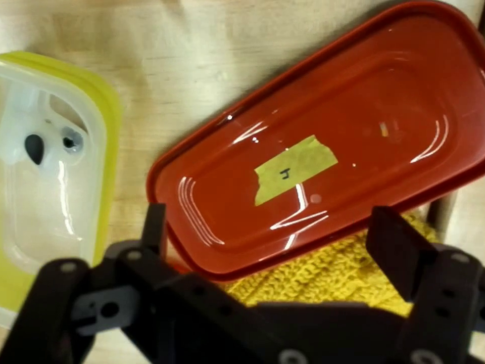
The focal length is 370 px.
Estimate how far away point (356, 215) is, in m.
0.248
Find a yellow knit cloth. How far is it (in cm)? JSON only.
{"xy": [336, 273], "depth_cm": 27.0}
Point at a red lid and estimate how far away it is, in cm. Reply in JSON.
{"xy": [385, 122], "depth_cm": 22.9}
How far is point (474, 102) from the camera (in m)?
0.212
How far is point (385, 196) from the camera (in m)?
0.239
